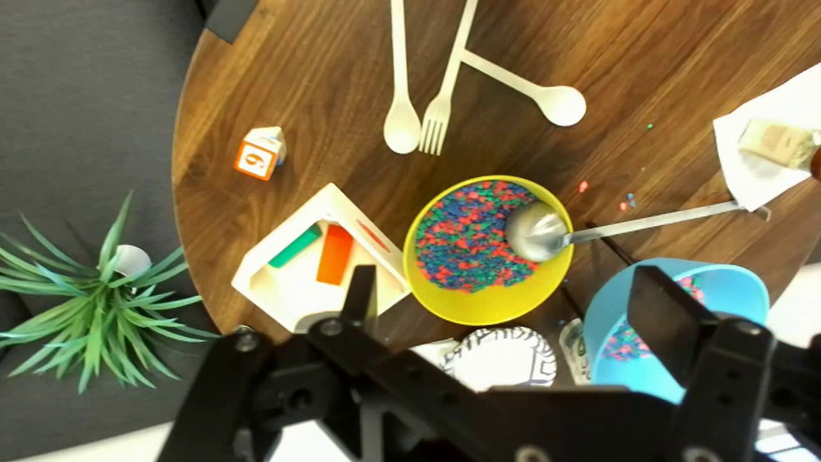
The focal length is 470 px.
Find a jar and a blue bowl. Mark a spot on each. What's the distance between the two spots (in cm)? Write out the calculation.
Jar: pixel (777, 142), depth ≈ 47.2 cm
Blue bowl: pixel (612, 304), depth ≈ 41.4 cm
Gap across the image ≈ 24.3 cm
Depth gap = 47.2 − 41.4 = 5.8 cm
Distance = √(gap across the image² + depth gap²) = √(24.3² + 5.8²) = 25.0 cm
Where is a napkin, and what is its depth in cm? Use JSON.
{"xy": [737, 170], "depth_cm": 53.6}
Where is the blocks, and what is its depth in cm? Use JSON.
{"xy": [256, 157], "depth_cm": 42.0}
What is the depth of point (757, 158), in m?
0.53
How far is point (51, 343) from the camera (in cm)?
107.3
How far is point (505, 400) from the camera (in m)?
0.09
